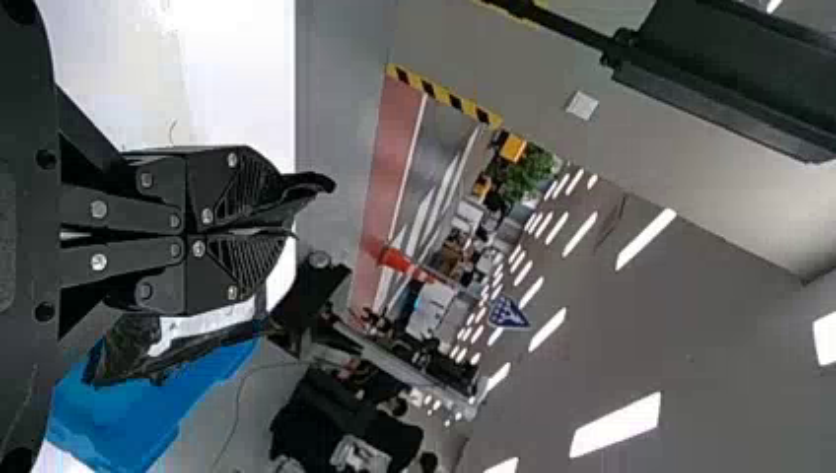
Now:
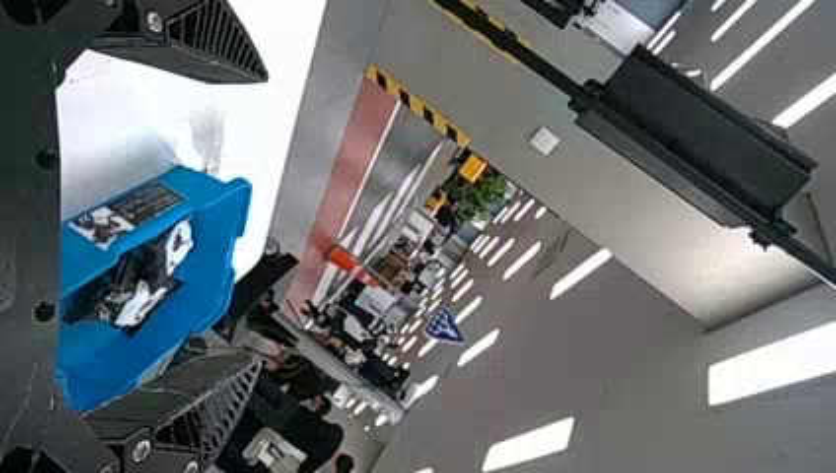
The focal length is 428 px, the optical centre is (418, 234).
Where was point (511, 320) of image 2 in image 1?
[577, 298]
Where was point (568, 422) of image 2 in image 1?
[655, 399]
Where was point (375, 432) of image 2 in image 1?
[455, 428]
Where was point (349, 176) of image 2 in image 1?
[389, 176]
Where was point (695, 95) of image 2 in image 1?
[749, 19]
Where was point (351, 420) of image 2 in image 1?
[431, 417]
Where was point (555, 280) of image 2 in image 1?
[618, 250]
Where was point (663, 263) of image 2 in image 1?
[738, 215]
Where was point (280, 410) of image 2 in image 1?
[359, 416]
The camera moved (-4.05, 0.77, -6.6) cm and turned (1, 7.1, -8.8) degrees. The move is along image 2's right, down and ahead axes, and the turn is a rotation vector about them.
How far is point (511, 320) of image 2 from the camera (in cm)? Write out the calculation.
In image 1: (577, 298)
Lens distortion: small
Without the rotation = (577, 298) rotated by (-1, -7.1, 8.8) degrees = (508, 322)
Disparity in x = 508 - 511 = -3 px, too small to triangulate
Depth by eye ≈ 616.6 cm
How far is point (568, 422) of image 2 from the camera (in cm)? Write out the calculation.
In image 1: (655, 399)
Lens distortion: small
Without the rotation = (655, 399) rotated by (-1, -7.1, 8.8) degrees = (565, 427)
Disparity in y = 427 - 422 = 5 px, too small to triangulate
Depth by eye ≈ 333.2 cm
